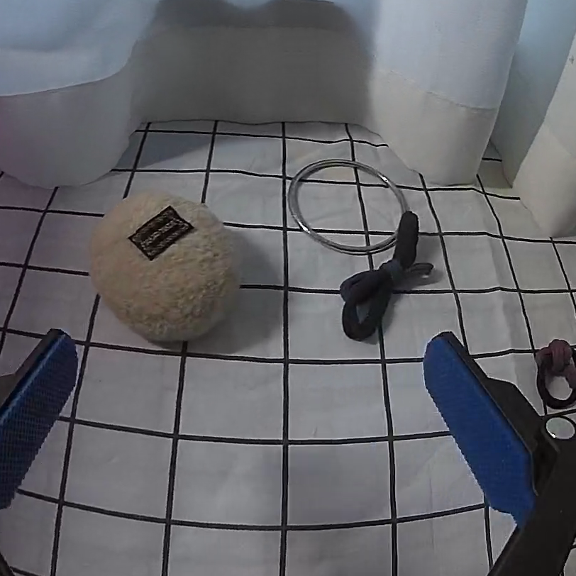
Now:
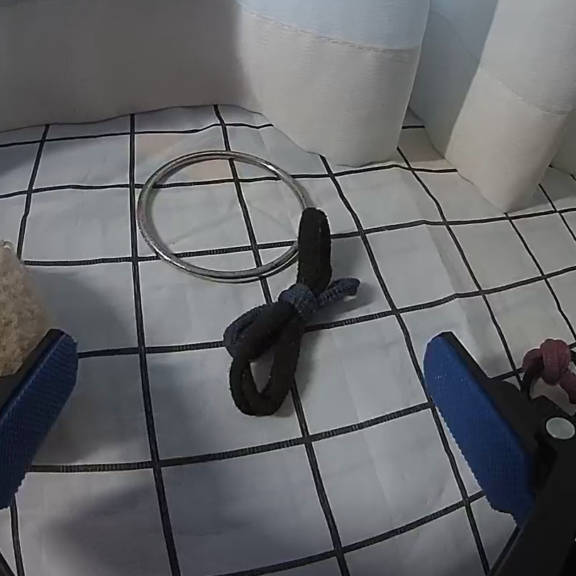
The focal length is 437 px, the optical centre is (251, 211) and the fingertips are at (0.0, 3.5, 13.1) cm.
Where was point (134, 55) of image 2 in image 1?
[291, 79]
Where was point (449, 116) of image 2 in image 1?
[518, 157]
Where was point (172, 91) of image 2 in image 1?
[315, 110]
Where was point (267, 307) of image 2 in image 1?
[371, 272]
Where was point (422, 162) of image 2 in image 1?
[494, 189]
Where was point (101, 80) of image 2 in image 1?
[264, 94]
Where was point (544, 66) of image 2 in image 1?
out of view
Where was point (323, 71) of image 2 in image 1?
[429, 116]
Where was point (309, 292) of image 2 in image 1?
[400, 266]
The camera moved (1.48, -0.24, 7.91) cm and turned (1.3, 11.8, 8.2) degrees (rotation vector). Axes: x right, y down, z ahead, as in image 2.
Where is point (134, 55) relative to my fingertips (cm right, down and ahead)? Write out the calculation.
Match in image 1: (291, 79)
Lens distortion: too large to triangulate
Depth ≈ 20.6 cm
Right of the camera ≈ -5.9 cm
Down from the camera ≈ -7.9 cm
Offset = (right, down, depth) − fingertips = (-5.9, -7.9, 20.6) − (0.0, 3.5, 13.1) = (-5.9, -11.4, 7.5) cm
Between the fingers? no
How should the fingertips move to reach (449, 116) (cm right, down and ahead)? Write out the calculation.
Match in image 1: (518, 157)
Lens distortion: too large to triangulate
Depth ≈ 22.2 cm
Right of the camera ≈ 11.1 cm
Down from the camera ≈ -5.3 cm
Offset = (right, down, depth) − fingertips = (11.1, -5.3, 22.2) − (0.0, 3.5, 13.1) = (11.1, -8.8, 9.1) cm
Between the fingers? no
